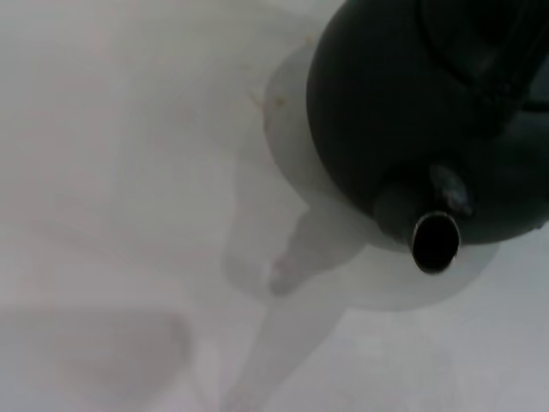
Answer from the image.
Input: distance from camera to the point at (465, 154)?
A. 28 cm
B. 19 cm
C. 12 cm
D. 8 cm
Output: B
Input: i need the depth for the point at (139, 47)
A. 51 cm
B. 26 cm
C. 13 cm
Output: B
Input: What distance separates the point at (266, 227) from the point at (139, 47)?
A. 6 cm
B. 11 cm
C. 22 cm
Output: B
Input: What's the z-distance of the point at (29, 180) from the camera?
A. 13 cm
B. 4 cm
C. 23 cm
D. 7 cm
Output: C
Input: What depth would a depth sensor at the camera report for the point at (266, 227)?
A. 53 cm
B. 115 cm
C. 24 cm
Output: C
